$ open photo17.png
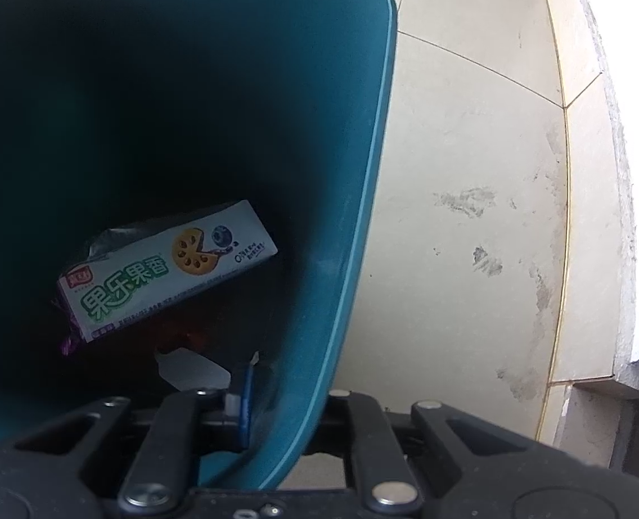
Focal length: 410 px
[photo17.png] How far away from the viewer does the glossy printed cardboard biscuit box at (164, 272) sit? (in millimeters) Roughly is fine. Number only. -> 289
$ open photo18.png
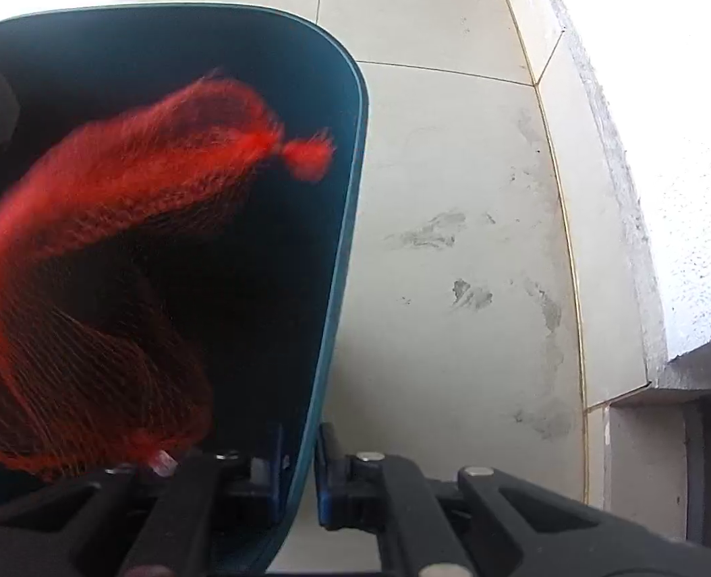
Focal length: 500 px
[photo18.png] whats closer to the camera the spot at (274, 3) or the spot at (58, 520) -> spot at (58, 520)
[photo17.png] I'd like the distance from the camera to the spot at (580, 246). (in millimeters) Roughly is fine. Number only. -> 421
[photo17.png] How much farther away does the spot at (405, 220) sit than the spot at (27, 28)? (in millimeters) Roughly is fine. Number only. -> 253
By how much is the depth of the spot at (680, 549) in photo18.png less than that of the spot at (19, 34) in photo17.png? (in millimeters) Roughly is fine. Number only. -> 106
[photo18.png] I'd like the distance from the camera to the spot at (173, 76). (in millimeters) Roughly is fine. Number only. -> 174
